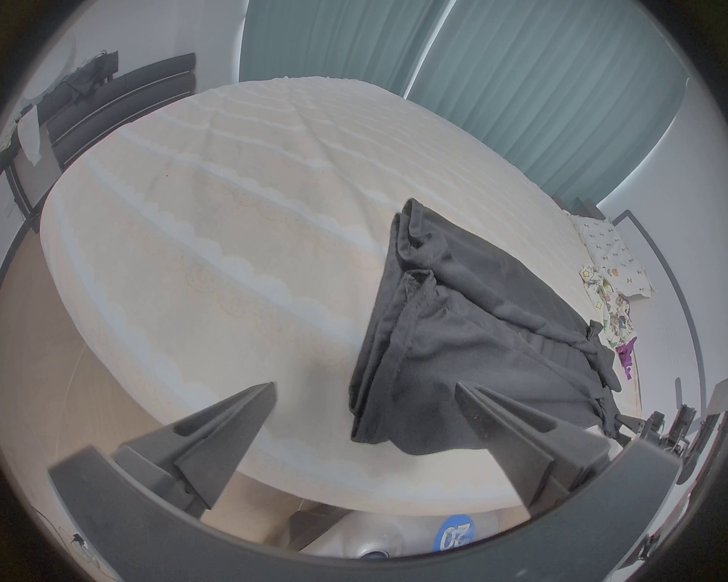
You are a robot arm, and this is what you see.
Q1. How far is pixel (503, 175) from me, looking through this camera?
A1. ~55.9 centimeters.

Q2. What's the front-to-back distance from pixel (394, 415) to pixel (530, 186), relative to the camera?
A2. ~64.6 centimeters.

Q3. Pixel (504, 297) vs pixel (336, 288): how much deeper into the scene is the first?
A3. ~4.2 centimeters.

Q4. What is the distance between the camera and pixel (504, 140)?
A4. ~101.0 centimeters.

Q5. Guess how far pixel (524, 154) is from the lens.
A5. ~101.5 centimeters.

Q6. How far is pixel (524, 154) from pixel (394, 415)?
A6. ~185.8 centimeters.

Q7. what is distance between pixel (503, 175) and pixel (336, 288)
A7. ~79.9 centimeters.

